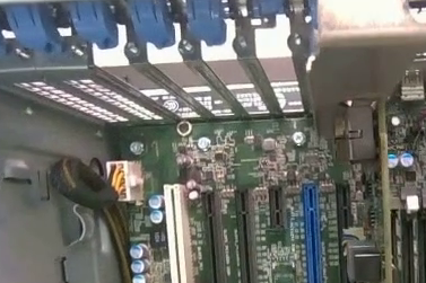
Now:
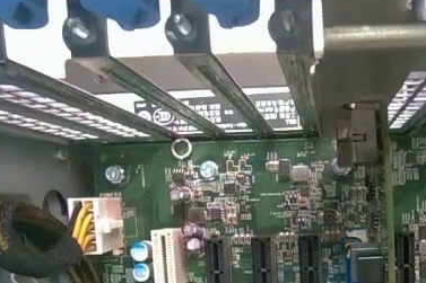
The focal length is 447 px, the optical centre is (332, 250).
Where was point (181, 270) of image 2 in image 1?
[185, 215]
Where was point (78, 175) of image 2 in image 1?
[110, 148]
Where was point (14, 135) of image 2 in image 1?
[71, 117]
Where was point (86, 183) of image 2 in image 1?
[116, 154]
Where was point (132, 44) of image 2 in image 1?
[161, 56]
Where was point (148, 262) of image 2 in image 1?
[161, 209]
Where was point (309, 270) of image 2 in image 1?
[276, 212]
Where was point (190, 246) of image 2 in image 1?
[191, 196]
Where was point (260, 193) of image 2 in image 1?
[241, 159]
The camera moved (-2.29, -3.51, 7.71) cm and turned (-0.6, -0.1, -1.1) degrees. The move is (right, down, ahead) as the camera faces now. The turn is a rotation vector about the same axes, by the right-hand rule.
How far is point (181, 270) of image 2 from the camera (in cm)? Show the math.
Same point in image 1: (185, 215)
Lens distortion: small
Without the rotation = (185, 215) rotated by (0.6, 0.1, 1.1) degrees = (186, 207)
Parallax in y = 207 - 270 = -63 px
Pixels from centre = 207 - 250 = -43 px
Depth = (focal length * move down - pixels from centre * move ahead) / parallax = (447 * (-3.51) - (-43) * 7.71) / (-63) = (-1568.97 - (-331.53)) / (-63) = -1237.44 / (-63) = 19.6 cm
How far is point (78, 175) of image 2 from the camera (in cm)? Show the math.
Same point in image 1: (110, 148)
Lens distortion: small
Without the rotation = (110, 148) rotated by (0.6, 0.1, 1.1) degrees = (112, 139)
Parallax in y = 139 - 175 = -36 px
Pixels from centre = 139 - 250 = -111 px
Depth = (focal length * move down - pixels from centre * move ahead) / parallax = (447 * (-3.51) - (-111) * 7.71) / (-36) = (-1568.97 - (-855.81)) / (-36) = -713.16 / (-36) = 19.8 cm
